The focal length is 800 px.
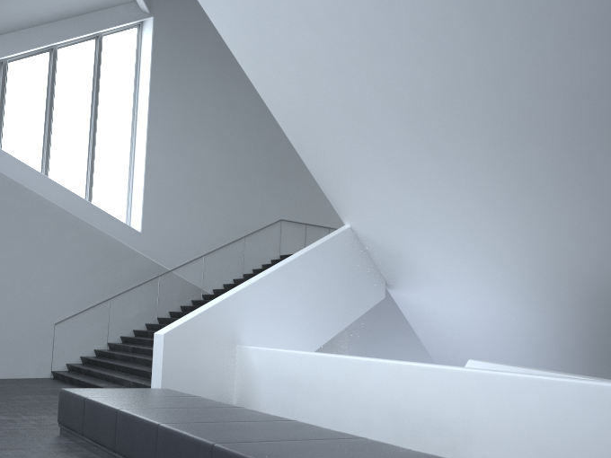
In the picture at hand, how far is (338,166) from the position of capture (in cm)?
1543

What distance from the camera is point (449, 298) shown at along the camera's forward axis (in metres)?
16.7

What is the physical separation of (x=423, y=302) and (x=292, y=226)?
756 cm

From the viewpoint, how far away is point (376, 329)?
25.2 meters

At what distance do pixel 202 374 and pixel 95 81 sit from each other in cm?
1005

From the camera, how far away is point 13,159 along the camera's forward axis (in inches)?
710

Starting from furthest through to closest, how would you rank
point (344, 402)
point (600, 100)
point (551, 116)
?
point (344, 402) → point (551, 116) → point (600, 100)

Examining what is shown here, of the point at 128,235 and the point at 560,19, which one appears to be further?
the point at 128,235

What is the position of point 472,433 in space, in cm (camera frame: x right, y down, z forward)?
(185, 228, 905)

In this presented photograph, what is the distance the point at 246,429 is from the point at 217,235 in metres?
15.7

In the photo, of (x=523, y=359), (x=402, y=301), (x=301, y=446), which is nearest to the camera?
(x=301, y=446)

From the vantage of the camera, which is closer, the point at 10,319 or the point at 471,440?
the point at 471,440

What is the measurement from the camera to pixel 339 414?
1130cm

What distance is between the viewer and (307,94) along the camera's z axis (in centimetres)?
1384

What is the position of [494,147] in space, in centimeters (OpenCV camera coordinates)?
(252, -109, 1085)

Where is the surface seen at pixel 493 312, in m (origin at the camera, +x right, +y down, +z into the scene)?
(3.58, 1.59, 15.51)

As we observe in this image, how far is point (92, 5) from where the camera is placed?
1954 cm

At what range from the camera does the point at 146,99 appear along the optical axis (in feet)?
69.1

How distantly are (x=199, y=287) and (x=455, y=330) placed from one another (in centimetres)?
737

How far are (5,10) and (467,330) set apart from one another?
12.3 m

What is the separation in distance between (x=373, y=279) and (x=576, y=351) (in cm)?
537

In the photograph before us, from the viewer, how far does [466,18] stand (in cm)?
912

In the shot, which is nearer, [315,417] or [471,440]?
[471,440]
